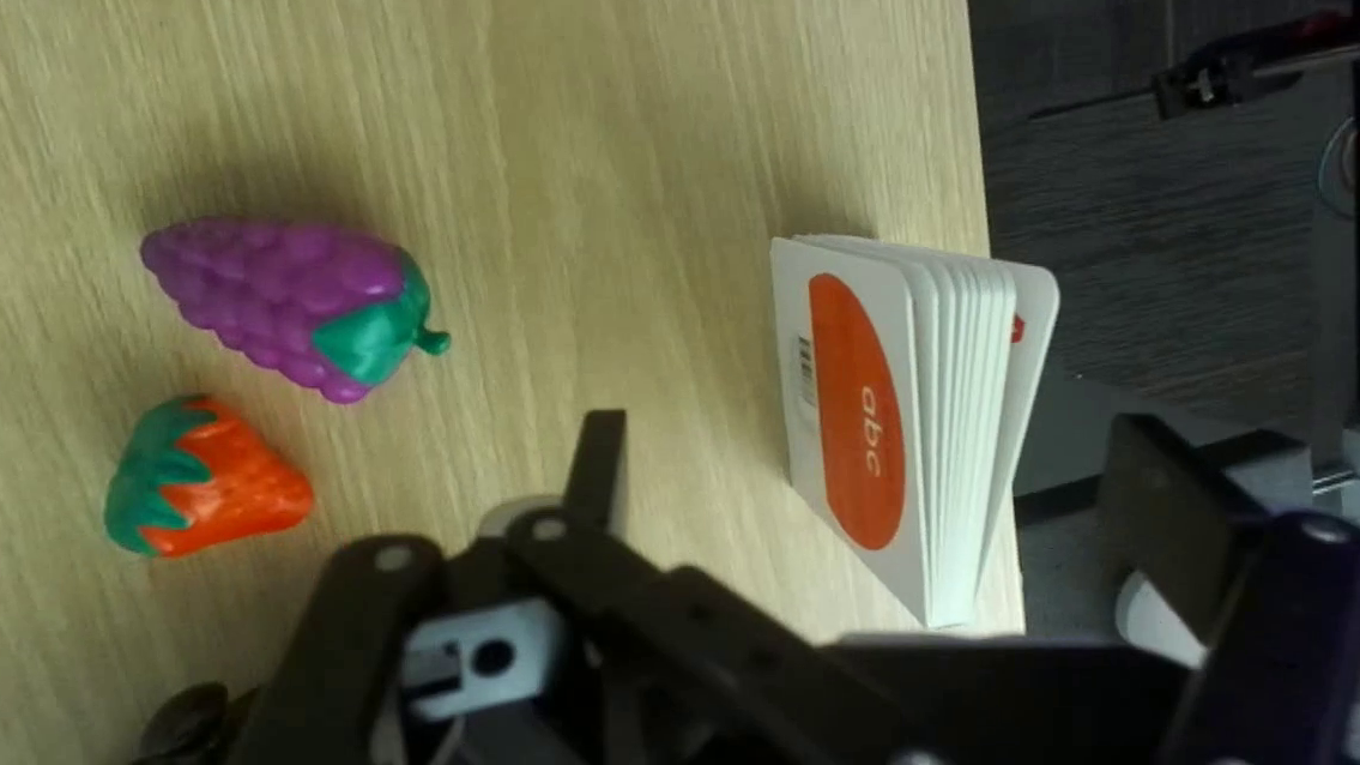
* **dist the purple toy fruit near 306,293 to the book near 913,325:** 0.151 m.
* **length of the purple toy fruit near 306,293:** 0.072 m.
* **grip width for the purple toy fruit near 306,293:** 0.041 m.
